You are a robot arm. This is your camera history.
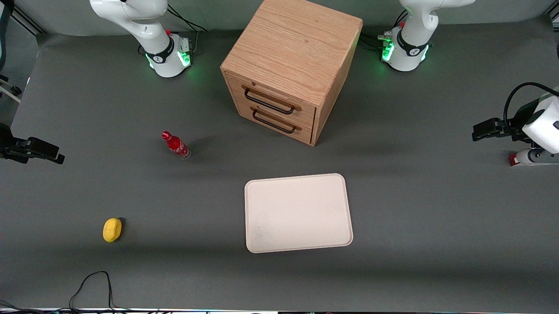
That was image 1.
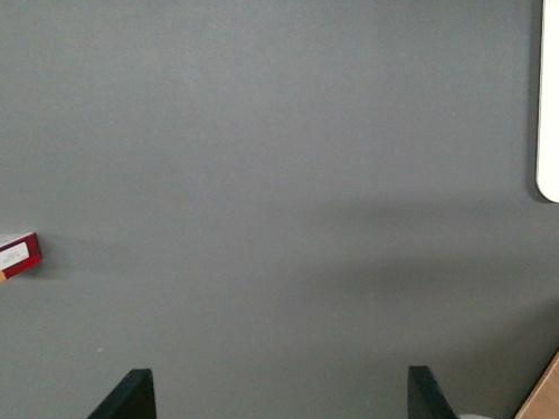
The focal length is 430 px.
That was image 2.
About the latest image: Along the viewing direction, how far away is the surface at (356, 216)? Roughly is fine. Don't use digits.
Fifty-four centimetres.
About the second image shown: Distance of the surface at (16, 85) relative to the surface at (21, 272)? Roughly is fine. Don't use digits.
Twenty-four centimetres.
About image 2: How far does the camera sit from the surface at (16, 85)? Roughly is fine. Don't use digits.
Fifty-three centimetres.
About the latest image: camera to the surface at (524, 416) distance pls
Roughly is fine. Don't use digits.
Fifty-eight centimetres.
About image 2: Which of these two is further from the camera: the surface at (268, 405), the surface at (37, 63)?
The surface at (268, 405).
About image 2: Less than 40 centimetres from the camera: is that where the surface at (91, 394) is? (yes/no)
No.
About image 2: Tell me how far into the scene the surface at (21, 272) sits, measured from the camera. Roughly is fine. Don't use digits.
Fifty-nine centimetres.
